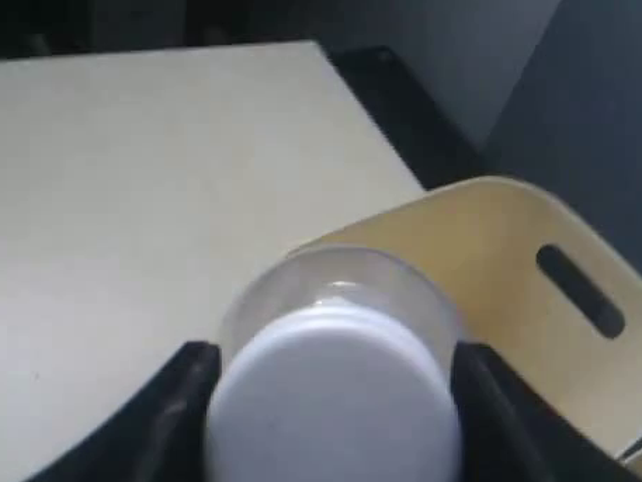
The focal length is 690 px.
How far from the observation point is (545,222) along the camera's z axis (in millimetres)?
467

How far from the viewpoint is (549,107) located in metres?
0.879

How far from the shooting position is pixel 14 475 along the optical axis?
41.0 centimetres

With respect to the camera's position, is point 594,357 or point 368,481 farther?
point 594,357

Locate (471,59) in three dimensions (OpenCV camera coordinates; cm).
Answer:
(22.1, -26.7, 100.3)

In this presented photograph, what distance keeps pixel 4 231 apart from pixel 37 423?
159 millimetres

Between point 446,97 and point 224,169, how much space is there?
1.801 ft

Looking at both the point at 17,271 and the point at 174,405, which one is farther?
the point at 17,271

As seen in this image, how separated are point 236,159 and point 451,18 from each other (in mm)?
541

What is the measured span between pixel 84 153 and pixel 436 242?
311 millimetres

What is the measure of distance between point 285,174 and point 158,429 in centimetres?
54.8

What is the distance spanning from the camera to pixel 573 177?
34.19 inches

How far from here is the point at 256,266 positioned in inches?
21.75

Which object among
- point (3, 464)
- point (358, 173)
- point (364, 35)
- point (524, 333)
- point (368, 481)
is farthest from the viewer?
point (364, 35)

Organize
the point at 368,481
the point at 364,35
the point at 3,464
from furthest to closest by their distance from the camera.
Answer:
the point at 364,35
the point at 3,464
the point at 368,481

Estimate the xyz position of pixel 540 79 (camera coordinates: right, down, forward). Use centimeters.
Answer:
(28.4, -20.9, 88.3)

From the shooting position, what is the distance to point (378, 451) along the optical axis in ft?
0.273

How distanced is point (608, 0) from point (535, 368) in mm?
491

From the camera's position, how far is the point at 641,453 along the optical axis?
0.355 meters

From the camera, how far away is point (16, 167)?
564mm

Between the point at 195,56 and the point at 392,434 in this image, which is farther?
the point at 195,56

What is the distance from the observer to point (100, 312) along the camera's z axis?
49.3 centimetres

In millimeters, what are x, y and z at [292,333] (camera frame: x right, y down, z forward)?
(-4, 13, 96)
